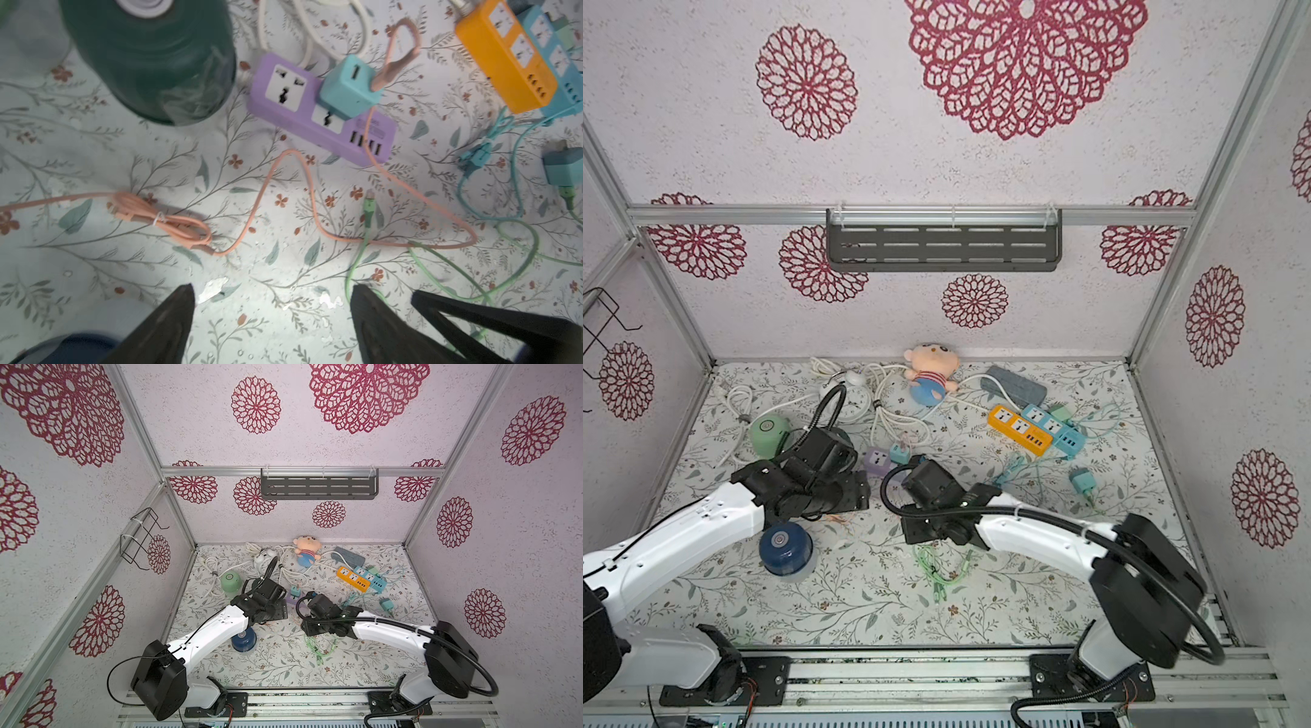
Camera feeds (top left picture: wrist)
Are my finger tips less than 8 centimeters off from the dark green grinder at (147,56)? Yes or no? no
